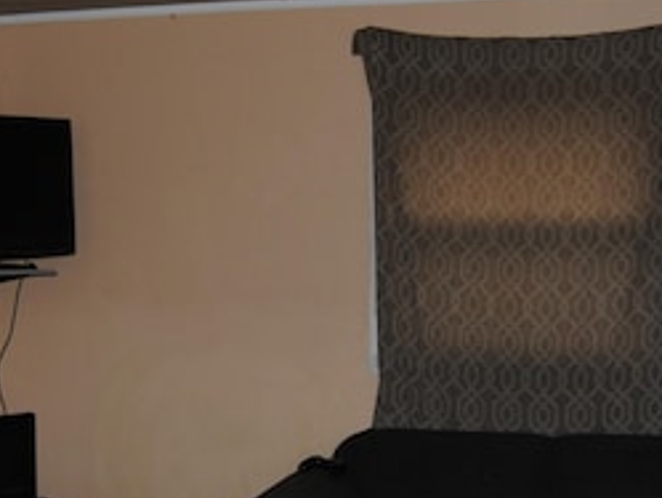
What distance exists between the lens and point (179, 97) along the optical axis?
569cm

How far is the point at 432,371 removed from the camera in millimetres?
5379

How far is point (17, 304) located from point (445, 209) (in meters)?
1.74

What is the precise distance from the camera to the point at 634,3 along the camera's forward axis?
5.24 meters

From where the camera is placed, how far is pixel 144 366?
5757mm

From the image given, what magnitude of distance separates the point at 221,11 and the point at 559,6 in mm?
1213

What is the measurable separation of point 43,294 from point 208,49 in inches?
44.9

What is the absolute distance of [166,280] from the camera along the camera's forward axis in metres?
5.72

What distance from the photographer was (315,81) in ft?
18.1

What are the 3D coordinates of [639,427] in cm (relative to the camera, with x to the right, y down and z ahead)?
(103, 59, 519)

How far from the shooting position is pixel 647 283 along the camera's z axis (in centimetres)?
519

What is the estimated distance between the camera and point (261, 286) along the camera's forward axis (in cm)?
561

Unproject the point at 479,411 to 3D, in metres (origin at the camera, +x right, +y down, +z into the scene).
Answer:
(0.51, 0.56, 5.33)

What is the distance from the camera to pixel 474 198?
17.5 feet

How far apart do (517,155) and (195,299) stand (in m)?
1.30

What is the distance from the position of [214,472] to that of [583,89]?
1923mm

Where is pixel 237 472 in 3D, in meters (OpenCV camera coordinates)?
(-0.34, 0.82, 5.65)

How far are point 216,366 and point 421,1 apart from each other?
1507 mm
